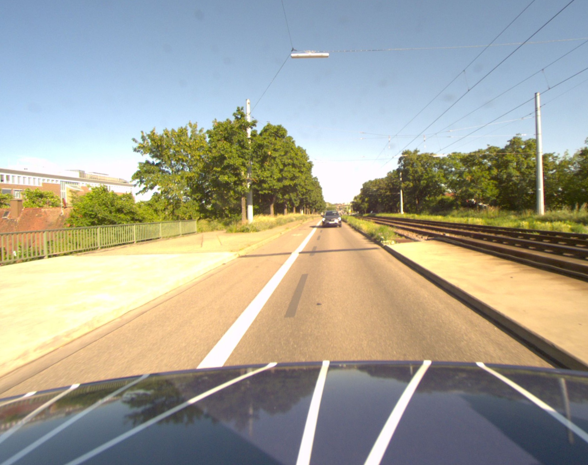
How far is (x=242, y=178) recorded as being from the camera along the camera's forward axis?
74.4 ft

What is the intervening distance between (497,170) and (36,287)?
135 feet

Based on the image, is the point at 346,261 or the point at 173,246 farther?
the point at 173,246

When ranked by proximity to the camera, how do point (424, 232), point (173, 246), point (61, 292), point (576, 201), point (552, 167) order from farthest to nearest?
point (552, 167) → point (576, 201) → point (424, 232) → point (173, 246) → point (61, 292)

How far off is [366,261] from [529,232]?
404 inches

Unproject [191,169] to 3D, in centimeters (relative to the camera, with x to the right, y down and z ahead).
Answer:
(-999, -631, 3077)

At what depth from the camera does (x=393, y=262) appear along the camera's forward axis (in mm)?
9201

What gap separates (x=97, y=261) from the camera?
439 inches

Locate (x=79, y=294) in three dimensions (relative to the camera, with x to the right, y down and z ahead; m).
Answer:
(-4.29, 1.23, 6.74)

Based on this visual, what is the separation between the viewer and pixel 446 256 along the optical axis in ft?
28.5

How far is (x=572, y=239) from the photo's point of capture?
10.0 meters

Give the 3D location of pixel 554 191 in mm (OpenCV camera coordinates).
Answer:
(29968, -4656, 30876)

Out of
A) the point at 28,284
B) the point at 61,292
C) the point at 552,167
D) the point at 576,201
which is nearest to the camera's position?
the point at 61,292

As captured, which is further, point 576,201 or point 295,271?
point 576,201

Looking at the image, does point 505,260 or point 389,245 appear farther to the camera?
point 389,245

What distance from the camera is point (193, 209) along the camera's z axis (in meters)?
26.5

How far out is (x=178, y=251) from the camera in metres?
13.3

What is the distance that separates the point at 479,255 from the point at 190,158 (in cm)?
2730

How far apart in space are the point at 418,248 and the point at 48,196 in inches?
2907

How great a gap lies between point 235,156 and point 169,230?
6.44 m

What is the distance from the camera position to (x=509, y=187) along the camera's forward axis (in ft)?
116

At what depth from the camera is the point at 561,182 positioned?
27449mm

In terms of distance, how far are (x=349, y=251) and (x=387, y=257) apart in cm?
219
